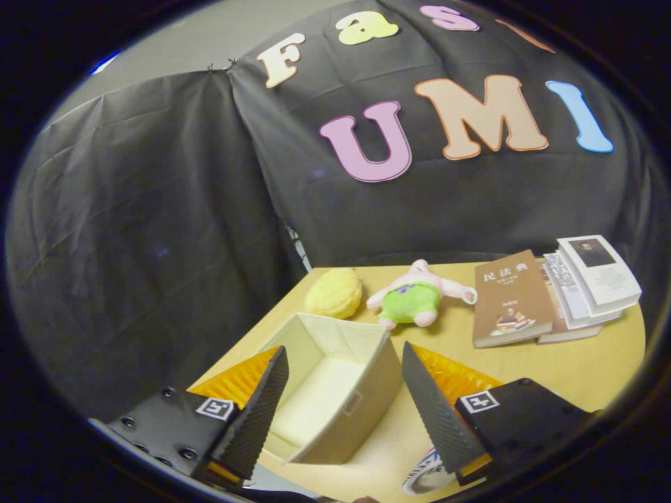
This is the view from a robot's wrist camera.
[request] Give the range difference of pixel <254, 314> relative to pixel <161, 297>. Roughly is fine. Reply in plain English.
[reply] by 283mm
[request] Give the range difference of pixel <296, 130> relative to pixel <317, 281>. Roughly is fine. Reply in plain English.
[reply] by 134mm
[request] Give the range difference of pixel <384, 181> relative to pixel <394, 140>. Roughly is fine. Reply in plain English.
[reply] by 97mm
